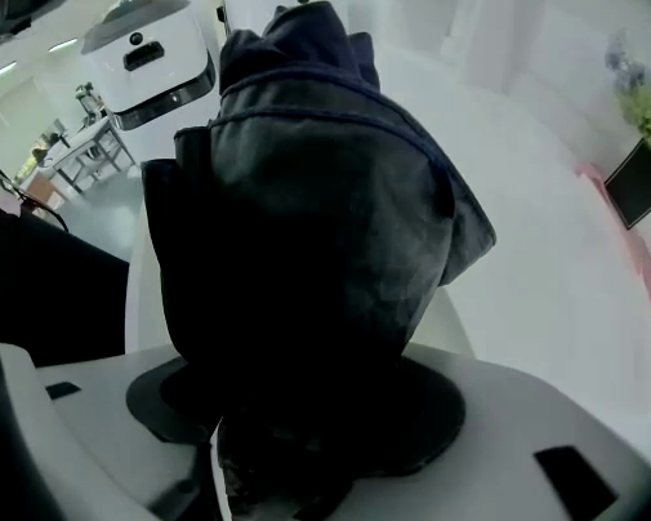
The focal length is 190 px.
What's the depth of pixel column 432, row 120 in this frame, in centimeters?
Roughly 20.2 centimeters from the viewpoint.
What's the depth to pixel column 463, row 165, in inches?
Estimated at 6.6 inches.
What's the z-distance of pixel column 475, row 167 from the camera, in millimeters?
It's about 167 millimeters away.
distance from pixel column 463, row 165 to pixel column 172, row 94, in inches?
They're about 34.6 inches apart.
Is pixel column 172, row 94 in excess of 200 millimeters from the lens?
yes
